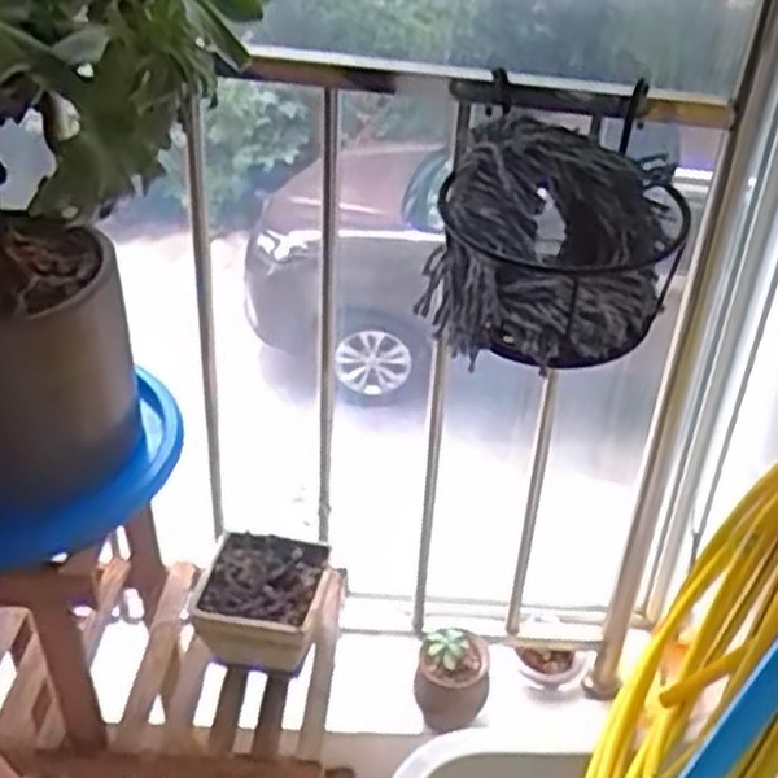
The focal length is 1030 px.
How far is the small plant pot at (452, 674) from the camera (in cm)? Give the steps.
Edges: (451, 627), (451, 732)
True size ~ 13.5 cm
Size in pixels = 732 - 627 = 105 px
Depth = focal length * true size / size in pixels = 1030 * 13.5 / 105 = 132.4 cm
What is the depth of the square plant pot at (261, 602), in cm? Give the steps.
Edges: (277, 535), (238, 666)
True size ~ 14.0 cm
Size in pixels = sqrt((277 - 238)**2 + (666 - 535)**2) = 137 px
Depth = focal length * true size / size in pixels = 1030 * 14.0 / 137 = 105.3 cm
